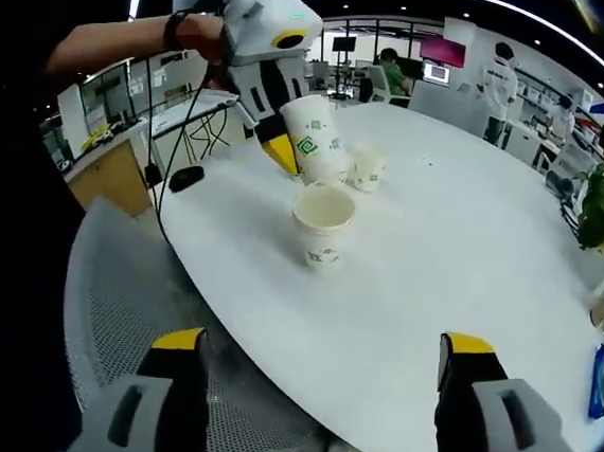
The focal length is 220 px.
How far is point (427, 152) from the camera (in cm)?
61.6
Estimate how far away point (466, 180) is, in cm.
51.1
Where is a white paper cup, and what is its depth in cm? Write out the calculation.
Position in the image: (367, 172)
Opposite edges: (362, 191), (371, 147)
Size in the image = sqrt((371 - 362)**2 + (191 - 147)**2) = 45 px
True size ~ 8.9 cm
Depth = focal length * true size / size in the image = 220 * 8.9 / 45 = 43.5 cm
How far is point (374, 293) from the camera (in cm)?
28.2
